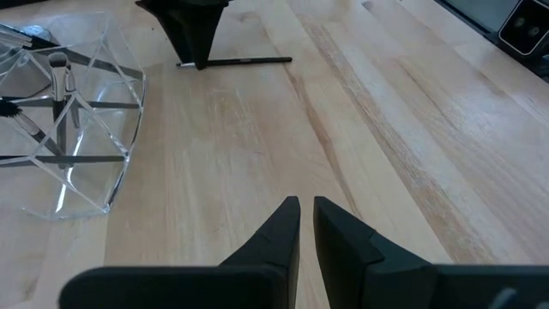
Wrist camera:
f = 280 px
Looking down the gripper's axis, the fingertips are behind the makeup brush at (57, 59) by 0.067 meters.
In the wrist camera view, aligning the jaws with the makeup brush at (57, 59) takes a move of 0.133 meters to the left and 0.054 meters up.
